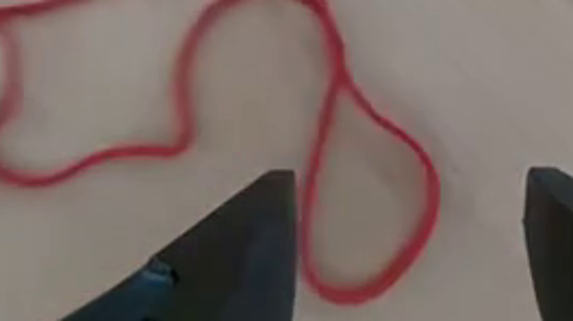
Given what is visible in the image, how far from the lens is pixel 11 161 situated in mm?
147

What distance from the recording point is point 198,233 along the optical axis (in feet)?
0.276

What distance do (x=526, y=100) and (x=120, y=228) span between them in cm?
9.0

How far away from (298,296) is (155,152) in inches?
1.67

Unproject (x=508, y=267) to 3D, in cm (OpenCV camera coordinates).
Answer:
(4.9, 2.3, 15.5)

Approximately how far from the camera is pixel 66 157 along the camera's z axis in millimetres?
147

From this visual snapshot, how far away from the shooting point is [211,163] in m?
0.149

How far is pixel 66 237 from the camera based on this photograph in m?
0.149

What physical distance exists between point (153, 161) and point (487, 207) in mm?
72

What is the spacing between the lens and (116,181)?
0.148 m

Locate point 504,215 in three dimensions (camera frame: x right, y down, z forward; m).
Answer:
(0.048, 0.012, 0.153)

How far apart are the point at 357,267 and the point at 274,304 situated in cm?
6.4

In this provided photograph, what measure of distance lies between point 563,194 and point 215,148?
0.076 meters

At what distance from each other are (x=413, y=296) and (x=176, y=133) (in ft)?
0.201

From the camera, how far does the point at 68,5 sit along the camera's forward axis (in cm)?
14.4

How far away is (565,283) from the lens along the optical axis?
0.089 meters

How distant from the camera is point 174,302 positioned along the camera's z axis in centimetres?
6.9

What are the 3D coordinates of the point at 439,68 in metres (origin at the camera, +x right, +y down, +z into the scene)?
(0.033, -0.020, 0.149)
